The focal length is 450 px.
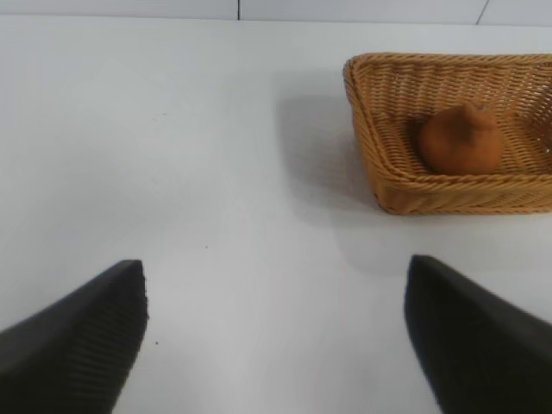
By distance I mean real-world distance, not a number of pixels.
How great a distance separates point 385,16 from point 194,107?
34.4cm

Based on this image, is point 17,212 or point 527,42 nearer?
point 17,212

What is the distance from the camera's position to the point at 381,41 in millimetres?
646

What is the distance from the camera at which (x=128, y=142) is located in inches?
18.80

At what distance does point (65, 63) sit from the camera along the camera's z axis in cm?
55.3

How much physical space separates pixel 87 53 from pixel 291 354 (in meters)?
0.45

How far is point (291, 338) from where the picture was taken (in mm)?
358

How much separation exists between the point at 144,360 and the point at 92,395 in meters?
0.27

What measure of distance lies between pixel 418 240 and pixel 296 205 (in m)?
0.12

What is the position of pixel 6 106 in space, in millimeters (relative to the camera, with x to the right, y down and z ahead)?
(-303, -98, 495)

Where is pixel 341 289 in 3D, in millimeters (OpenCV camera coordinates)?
(53, 82, 390)

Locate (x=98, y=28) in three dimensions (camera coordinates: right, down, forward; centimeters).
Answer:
(-24.6, -22.5, 60.5)

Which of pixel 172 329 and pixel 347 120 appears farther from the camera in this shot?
pixel 347 120

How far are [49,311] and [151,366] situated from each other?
272 mm

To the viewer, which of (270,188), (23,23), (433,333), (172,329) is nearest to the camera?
(433,333)

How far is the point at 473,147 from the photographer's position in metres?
0.45

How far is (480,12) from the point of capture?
688 millimetres

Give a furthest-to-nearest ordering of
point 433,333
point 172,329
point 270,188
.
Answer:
point 270,188 → point 172,329 → point 433,333

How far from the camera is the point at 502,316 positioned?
86 mm

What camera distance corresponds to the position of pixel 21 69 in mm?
537

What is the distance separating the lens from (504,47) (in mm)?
666

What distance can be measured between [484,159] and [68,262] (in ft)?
1.34
